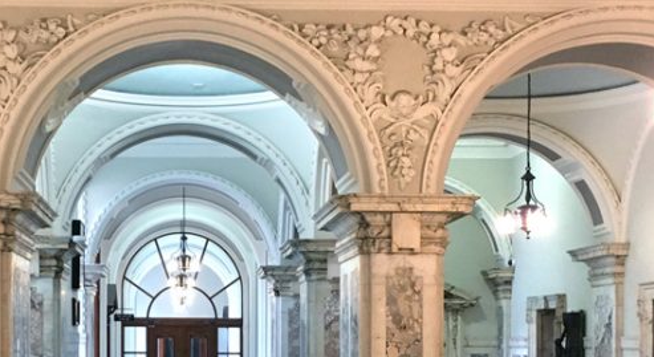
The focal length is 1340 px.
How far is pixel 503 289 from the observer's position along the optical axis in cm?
1940

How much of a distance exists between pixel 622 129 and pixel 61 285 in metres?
6.34

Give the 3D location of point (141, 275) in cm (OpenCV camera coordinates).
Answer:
(-498, 260, 3578)

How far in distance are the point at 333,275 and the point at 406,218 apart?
17.3 feet

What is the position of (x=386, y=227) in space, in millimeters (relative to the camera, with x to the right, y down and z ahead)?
(423, 351, 9666)

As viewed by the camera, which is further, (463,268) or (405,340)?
(463,268)

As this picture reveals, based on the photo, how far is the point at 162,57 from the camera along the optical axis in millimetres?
10581

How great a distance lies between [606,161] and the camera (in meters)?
14.0

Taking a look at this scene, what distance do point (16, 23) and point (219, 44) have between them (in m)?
1.49

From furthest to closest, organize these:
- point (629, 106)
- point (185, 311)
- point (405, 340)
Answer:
point (185, 311), point (629, 106), point (405, 340)

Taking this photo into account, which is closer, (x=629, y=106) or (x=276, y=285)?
(x=629, y=106)

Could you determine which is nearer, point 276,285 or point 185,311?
point 276,285

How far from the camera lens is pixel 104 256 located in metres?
24.5

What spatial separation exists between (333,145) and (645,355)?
4564 mm

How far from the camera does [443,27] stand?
992cm

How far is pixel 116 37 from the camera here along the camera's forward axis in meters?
9.67

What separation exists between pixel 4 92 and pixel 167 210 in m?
17.4

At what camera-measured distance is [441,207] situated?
9664mm

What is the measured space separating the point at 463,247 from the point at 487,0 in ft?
34.0

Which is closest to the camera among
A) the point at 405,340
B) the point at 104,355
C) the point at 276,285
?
the point at 405,340

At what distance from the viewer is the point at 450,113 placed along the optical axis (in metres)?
9.80

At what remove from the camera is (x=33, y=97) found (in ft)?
31.3

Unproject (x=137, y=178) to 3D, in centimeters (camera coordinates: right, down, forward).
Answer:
(-270, -1, 1906)
